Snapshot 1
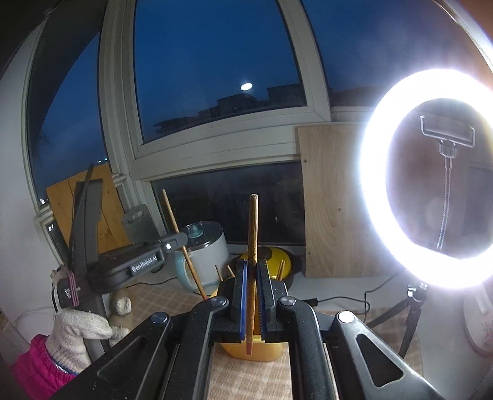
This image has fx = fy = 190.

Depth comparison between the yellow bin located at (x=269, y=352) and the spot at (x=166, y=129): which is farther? The spot at (x=166, y=129)
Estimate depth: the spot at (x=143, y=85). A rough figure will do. Roughly 0.51 metres
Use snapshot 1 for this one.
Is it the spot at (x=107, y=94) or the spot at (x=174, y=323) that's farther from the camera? The spot at (x=107, y=94)
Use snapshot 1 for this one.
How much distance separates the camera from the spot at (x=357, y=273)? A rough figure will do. Roughly 0.47 metres
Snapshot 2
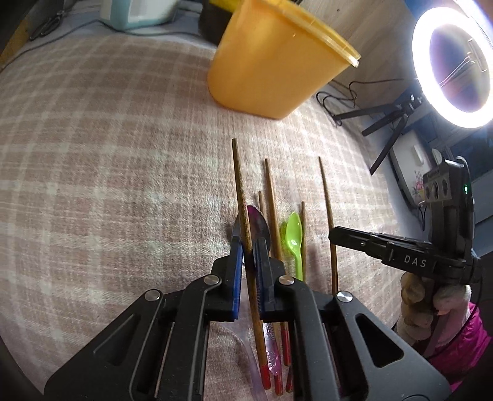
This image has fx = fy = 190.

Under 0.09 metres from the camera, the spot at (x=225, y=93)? No
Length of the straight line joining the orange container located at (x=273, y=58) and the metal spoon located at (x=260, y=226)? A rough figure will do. Roughly 0.15 metres
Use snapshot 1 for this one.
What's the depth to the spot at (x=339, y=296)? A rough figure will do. Roughly 0.43 metres
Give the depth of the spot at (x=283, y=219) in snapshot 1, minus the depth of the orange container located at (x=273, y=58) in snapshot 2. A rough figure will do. 0.48 metres
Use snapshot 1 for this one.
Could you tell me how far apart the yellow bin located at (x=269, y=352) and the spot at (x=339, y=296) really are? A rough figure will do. Roughly 0.25 metres
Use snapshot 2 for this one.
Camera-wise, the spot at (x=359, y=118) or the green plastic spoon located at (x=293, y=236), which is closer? The green plastic spoon located at (x=293, y=236)
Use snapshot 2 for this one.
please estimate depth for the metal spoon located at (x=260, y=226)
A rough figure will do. Roughly 0.16 metres
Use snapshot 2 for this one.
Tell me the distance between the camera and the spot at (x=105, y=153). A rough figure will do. Roughly 0.13 metres
